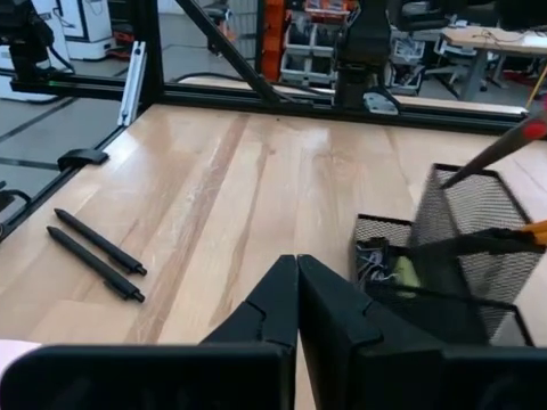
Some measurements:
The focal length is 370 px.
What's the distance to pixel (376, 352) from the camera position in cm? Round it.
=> 5
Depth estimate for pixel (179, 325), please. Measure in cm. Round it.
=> 28
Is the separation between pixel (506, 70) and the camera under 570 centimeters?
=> yes
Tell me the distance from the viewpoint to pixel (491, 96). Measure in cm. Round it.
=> 346
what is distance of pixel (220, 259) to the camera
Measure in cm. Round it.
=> 35
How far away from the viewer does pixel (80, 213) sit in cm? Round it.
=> 39
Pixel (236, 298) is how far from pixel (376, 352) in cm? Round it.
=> 27
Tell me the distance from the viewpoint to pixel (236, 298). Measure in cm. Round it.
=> 31
